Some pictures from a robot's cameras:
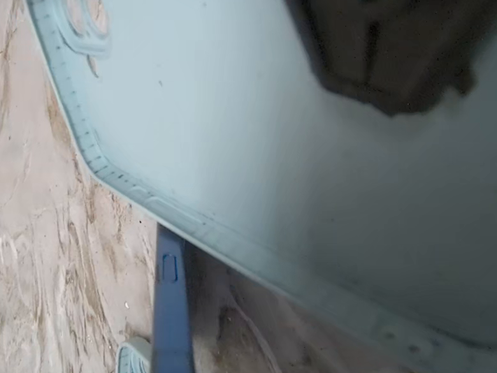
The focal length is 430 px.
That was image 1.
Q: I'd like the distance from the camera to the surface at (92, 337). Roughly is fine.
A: 27 centimetres from the camera.
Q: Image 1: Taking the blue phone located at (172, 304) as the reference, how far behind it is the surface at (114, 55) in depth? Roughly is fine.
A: Close to 3 centimetres.
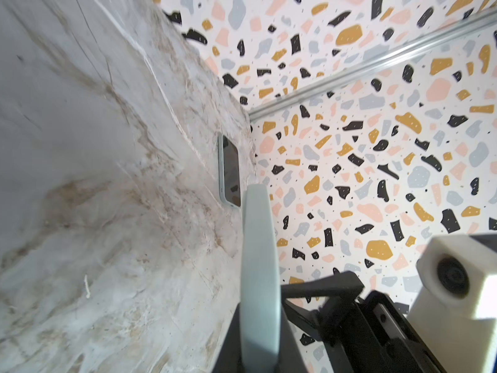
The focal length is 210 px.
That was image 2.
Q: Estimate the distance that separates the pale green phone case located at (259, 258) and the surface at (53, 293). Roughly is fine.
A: About 19 centimetres apart.
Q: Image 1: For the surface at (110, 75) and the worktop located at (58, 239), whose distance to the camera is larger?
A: The worktop located at (58, 239) lies farther out.
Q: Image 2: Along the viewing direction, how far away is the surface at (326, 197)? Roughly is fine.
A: Its depth is about 65 centimetres.
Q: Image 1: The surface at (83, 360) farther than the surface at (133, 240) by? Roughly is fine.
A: 5 centimetres, approximately.
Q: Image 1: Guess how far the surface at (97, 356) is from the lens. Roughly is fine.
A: Around 27 centimetres.
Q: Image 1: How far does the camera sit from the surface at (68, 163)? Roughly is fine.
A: The surface at (68, 163) sits about 28 centimetres away.
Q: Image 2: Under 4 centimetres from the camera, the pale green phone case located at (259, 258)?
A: No.
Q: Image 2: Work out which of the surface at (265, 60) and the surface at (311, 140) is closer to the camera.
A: The surface at (265, 60), by the look of it.
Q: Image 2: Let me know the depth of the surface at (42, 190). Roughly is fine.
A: Looks like 17 centimetres.
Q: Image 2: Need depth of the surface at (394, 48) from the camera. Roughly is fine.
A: The camera is 59 centimetres from the surface at (394, 48).
